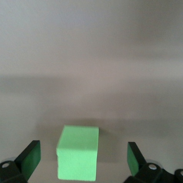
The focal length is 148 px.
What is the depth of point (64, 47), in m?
0.22
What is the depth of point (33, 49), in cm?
22.5
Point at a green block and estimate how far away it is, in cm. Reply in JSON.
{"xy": [77, 151], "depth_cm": 20.1}
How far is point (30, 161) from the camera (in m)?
0.13
